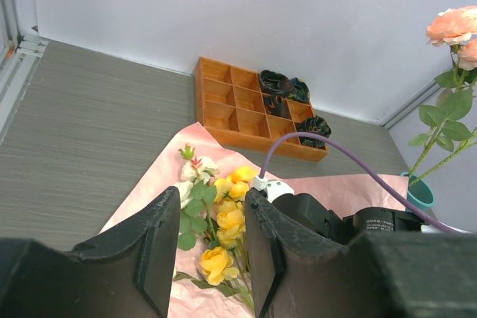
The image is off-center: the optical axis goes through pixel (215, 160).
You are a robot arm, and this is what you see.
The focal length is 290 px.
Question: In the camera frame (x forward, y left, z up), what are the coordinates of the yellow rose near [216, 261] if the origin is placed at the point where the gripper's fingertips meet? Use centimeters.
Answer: (31.8, -0.4, -14.7)

